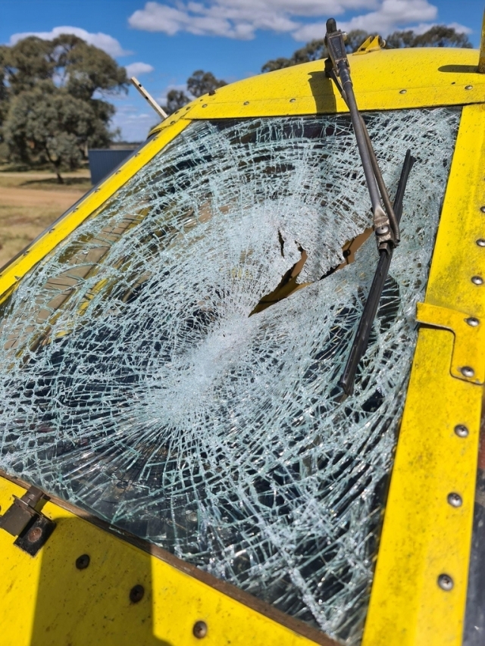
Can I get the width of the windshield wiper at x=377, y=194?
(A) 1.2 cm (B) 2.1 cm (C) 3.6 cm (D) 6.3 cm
C

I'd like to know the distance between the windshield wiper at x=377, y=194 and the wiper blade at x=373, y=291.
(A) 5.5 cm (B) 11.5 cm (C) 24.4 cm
B

